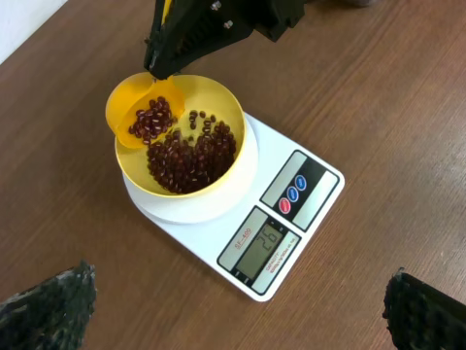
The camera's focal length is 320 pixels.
The white scale at (249,242) — depth (millimeters)?
Answer: 308 millimeters
What's the lateral misalignment of the white scale at (249,242) relative to the jaws (millimeters)?
Answer: Right 5 millimeters
Estimate the distance from the fingertips to the pale-yellow bowl at (209,97). In millimeters, please.
Answer: 246 millimeters
Is the yellow scoop at (140,90) positioned to the left or right of the gripper in this frame?
Answer: Left
in the cam frame, jaws up or down toward the yellow scoop at (140,90)
Answer: Up
Compute the depth of the yellow scoop at (140,90) in camera coordinates. In millimeters, please.
Answer: 241 millimeters
